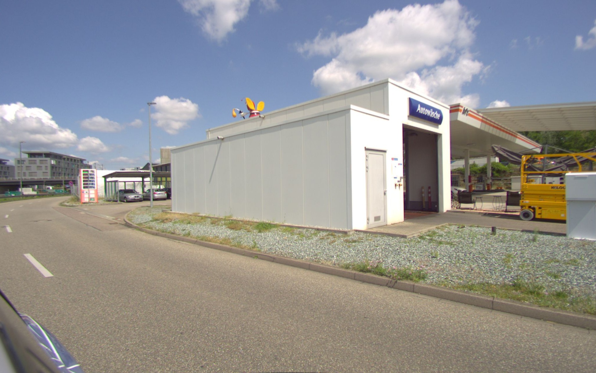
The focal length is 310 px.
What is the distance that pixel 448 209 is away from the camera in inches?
512

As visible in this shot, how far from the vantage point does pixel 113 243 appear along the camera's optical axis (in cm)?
936

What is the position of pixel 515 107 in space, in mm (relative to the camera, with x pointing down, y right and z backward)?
(-4460, 13127, -18315)

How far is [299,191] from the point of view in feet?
31.2

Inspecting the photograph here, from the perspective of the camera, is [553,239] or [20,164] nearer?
[553,239]

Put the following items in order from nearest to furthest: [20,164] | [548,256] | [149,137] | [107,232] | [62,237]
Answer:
[548,256] < [62,237] < [107,232] < [149,137] < [20,164]

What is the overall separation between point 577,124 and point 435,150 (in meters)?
16.4

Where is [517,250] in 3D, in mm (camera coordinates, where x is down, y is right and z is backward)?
(1241, 4365, -6039)

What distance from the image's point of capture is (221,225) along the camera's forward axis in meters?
11.2

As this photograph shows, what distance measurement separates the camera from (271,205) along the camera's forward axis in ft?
34.5

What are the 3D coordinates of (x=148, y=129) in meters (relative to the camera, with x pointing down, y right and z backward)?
(-3.89, -10.30, -22.04)

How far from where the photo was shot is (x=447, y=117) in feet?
43.2

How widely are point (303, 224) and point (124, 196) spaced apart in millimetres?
31084

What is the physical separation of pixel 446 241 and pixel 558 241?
2174mm

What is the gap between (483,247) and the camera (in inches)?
253

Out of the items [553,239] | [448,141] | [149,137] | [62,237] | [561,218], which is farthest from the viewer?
[149,137]

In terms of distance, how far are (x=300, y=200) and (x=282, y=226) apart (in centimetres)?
97

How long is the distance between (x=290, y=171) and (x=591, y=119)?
71.2ft

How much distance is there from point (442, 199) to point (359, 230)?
6349 millimetres

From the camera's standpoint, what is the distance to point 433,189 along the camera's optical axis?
13887 mm

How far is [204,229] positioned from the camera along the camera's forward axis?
10800 mm

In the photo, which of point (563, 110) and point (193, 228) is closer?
point (193, 228)

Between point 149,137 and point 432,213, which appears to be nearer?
point 432,213
